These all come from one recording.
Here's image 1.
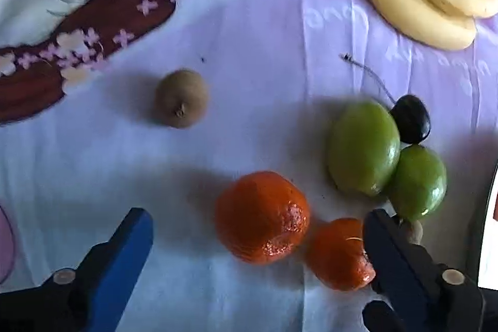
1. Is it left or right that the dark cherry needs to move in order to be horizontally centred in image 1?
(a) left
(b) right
(a)
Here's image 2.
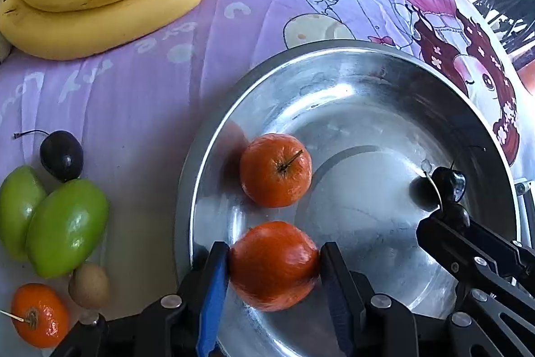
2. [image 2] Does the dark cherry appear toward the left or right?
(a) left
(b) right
(a)
